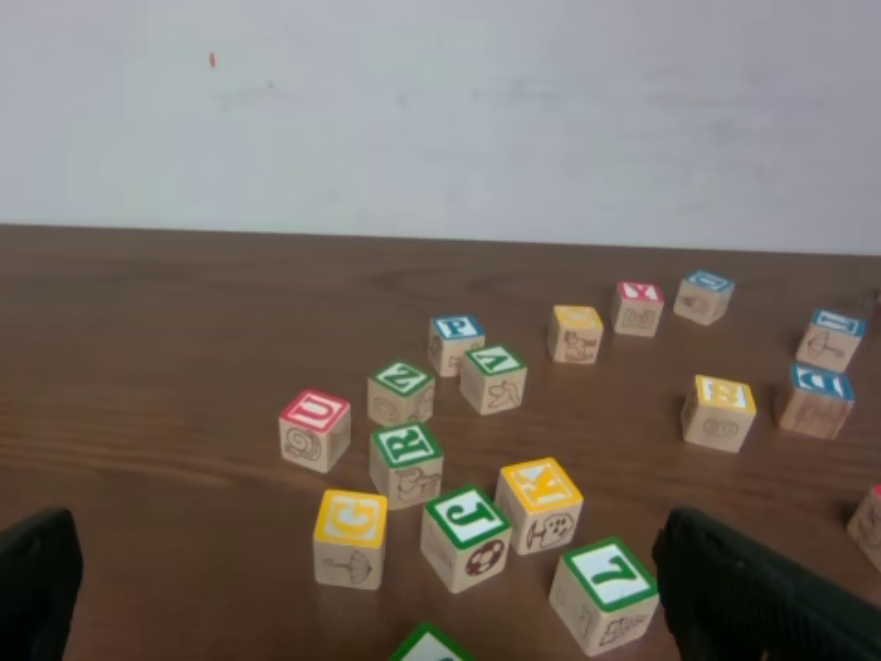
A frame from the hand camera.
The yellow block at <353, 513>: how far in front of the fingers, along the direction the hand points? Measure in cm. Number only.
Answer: 13
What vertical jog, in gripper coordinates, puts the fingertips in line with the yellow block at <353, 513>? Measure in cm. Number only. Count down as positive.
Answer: 12
